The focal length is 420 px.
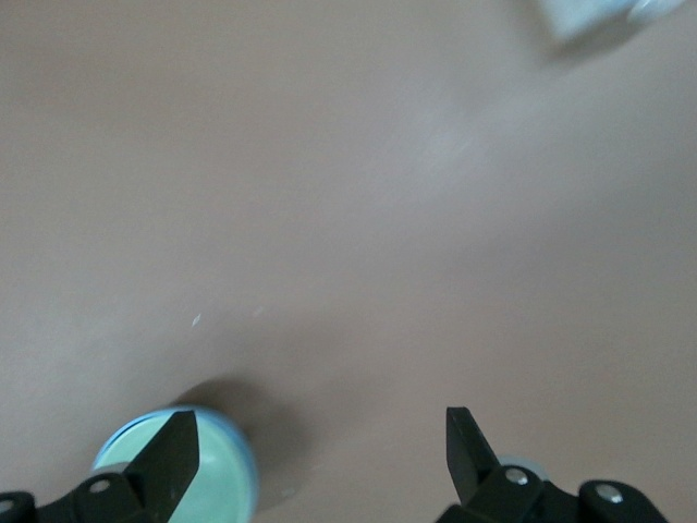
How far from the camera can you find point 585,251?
39.0 cm

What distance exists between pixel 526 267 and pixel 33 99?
0.469 m

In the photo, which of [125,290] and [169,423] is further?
[125,290]

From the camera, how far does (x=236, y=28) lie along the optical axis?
375 millimetres

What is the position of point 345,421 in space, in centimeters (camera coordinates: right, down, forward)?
(-0.5, 14.7, 39.0)

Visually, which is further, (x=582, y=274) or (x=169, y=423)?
(x=582, y=274)

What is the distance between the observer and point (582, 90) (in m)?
0.385

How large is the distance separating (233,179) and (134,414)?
23.4 centimetres

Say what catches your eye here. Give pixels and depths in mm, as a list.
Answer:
- green bowl [212,491]: 349 mm

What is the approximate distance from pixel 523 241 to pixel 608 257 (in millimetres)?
83

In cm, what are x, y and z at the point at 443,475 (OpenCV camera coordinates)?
(8.6, 19.8, 39.1)

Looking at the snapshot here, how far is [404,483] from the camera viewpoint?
392 mm

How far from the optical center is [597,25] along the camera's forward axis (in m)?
0.374

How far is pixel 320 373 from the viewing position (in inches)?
15.27

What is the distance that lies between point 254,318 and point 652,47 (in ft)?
1.452

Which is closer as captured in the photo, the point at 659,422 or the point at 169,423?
the point at 169,423

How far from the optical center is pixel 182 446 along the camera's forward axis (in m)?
0.136

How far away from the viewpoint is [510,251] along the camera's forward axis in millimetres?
388
